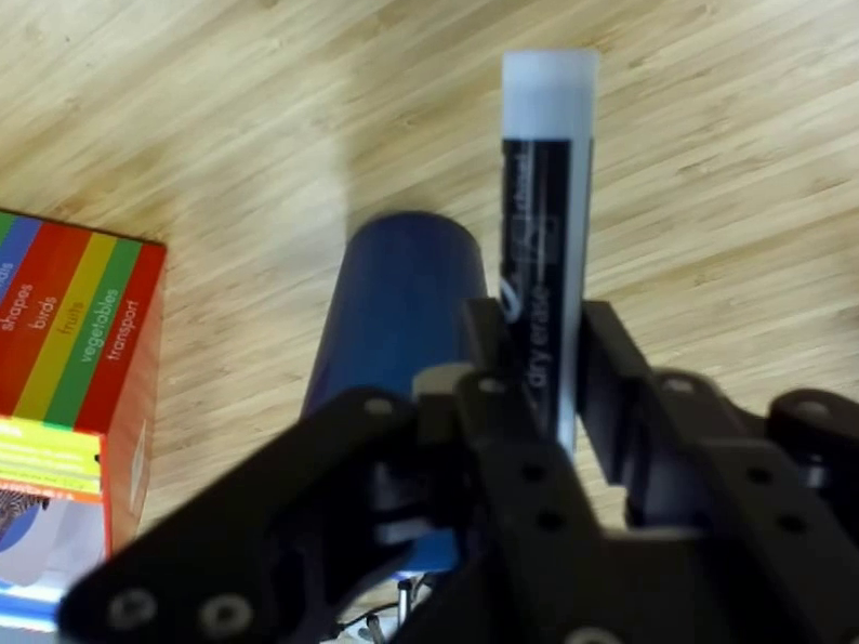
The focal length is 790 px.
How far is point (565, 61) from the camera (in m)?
0.14
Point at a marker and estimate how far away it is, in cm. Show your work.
Location: (546, 77)
Opposite edges: (501, 247), (586, 252)
Size in the image = √((586 - 501)² + (252 - 247)²) = 85 px
Actual size ≈ 1.6 cm
Distance from the camera = focal length · actual size / size in the image = 790 · 1.6 / 85 = 14.9 cm
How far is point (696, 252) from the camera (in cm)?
34.6
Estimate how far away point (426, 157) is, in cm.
31.4
